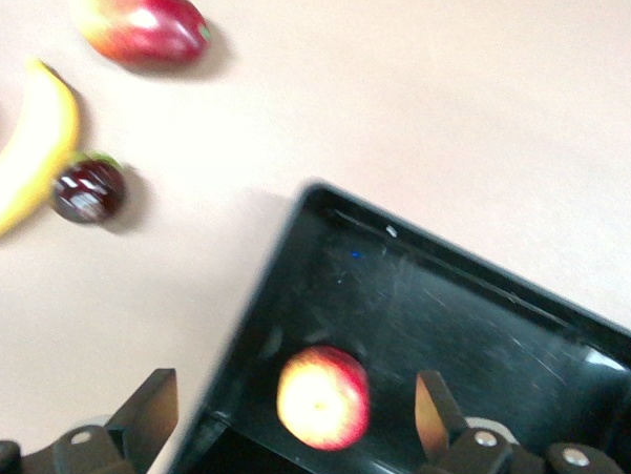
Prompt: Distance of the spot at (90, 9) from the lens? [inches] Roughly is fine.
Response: 13

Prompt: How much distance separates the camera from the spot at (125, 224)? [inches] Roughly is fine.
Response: 15

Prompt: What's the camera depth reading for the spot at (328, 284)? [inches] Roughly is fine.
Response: 14

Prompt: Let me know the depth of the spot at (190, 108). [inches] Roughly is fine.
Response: 15

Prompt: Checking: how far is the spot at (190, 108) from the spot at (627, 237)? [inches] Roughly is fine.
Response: 16

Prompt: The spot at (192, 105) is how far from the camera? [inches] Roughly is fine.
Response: 15

